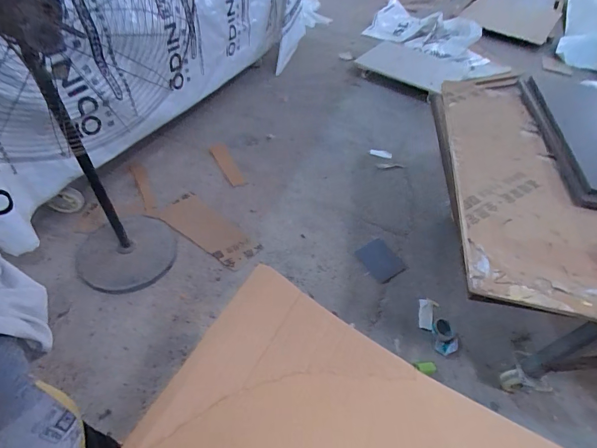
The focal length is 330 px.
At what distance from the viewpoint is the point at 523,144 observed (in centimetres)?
109.3

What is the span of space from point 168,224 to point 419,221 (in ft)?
3.96

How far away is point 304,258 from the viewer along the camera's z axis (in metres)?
1.49

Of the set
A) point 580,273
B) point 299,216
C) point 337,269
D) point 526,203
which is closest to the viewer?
point 580,273

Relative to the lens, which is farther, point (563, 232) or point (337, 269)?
point (337, 269)

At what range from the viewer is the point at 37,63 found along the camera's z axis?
76.6 centimetres

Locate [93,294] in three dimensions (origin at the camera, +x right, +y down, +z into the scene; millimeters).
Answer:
(-772, 267, 1259)

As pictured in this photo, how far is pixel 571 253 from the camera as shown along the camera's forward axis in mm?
836

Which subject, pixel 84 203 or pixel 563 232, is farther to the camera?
pixel 84 203

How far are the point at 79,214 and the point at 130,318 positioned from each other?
0.53m

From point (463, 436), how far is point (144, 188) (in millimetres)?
1543

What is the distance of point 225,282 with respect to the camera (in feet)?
4.51

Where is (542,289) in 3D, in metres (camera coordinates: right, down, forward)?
(0.554, 0.150, 0.757)

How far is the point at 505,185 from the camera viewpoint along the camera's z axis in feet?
3.19

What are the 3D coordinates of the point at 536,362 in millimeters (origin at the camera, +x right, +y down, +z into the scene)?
(747, 436, 1049)

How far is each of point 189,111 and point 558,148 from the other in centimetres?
154.3

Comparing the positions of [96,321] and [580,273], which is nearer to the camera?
[580,273]

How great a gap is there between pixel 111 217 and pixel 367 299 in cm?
104.9

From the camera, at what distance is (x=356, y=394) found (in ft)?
1.49

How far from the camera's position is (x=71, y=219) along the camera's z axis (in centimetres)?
141.9

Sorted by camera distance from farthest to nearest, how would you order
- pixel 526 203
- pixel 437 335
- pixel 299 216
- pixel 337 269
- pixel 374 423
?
pixel 299 216 > pixel 337 269 > pixel 437 335 > pixel 526 203 > pixel 374 423

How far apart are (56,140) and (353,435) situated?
1011mm

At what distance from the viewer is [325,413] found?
0.43 metres
